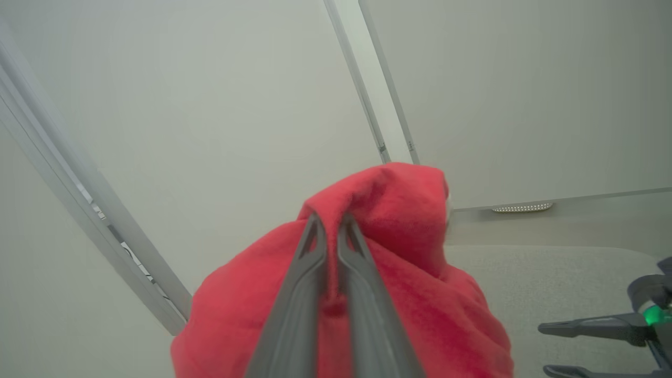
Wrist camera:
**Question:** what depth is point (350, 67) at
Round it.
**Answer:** 95 centimetres

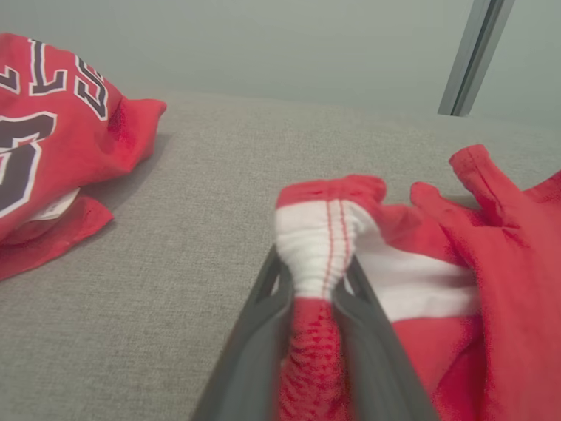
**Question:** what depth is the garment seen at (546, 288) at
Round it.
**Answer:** 14 centimetres

